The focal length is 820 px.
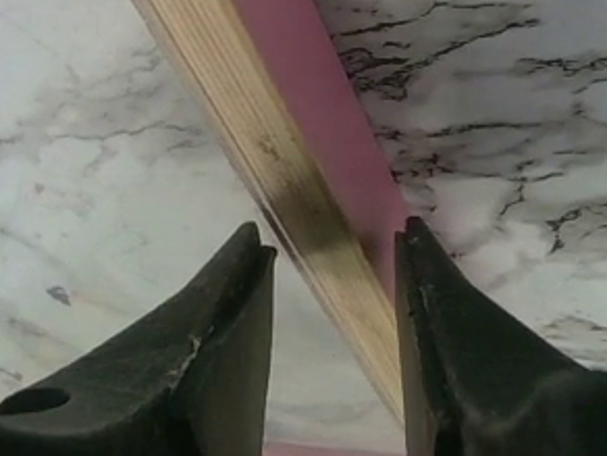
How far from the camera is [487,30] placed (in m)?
0.124

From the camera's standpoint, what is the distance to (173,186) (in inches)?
7.24

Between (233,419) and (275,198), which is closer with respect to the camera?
(233,419)

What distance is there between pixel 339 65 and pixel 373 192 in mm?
26

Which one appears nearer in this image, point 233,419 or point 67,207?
point 233,419

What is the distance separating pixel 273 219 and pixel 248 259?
0.085 ft

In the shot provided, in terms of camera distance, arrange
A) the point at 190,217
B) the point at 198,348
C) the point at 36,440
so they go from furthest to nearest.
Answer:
the point at 190,217 → the point at 198,348 → the point at 36,440

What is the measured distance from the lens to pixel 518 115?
0.137 metres

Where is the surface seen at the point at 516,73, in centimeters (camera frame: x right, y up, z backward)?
(3.5, 2.5, -13.0)

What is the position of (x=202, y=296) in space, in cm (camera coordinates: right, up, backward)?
(-1.2, -0.8, -10.4)

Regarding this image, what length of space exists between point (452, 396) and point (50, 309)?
203mm

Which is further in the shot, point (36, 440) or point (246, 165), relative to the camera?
point (246, 165)

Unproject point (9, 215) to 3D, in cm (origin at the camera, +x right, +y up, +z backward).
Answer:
(-7.5, 0.4, -21.6)

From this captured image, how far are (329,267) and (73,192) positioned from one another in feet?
0.253

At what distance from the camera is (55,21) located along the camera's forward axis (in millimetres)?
152

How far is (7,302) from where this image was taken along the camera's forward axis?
259 millimetres

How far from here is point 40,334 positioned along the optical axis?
0.892 feet

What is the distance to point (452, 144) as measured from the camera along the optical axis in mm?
147

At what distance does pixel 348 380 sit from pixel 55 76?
0.121 meters

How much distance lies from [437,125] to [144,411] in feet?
0.296

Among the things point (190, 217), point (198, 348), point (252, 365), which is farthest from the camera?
point (190, 217)

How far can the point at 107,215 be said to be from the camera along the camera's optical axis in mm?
202

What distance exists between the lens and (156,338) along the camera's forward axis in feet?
0.298
